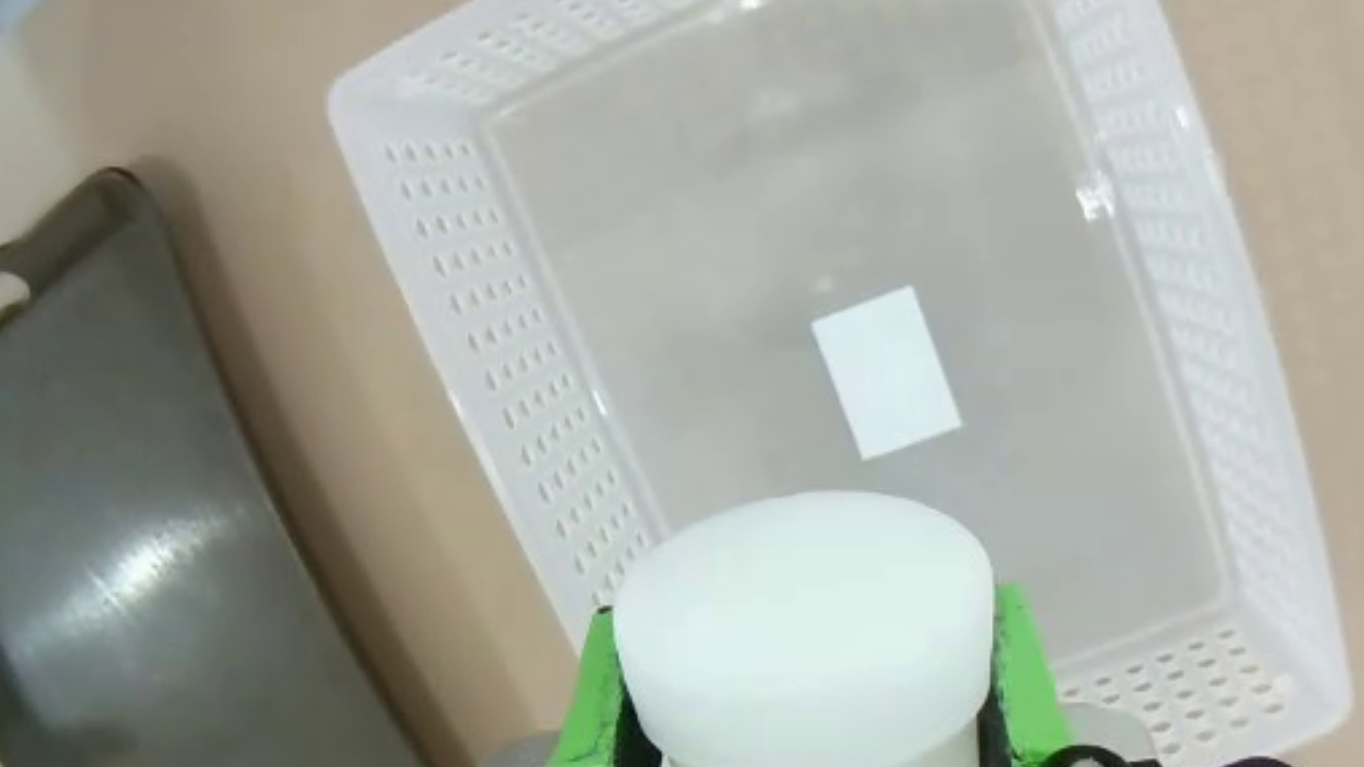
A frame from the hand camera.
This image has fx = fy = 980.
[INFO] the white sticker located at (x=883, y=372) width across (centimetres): 3.6
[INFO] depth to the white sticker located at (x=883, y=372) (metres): 0.321
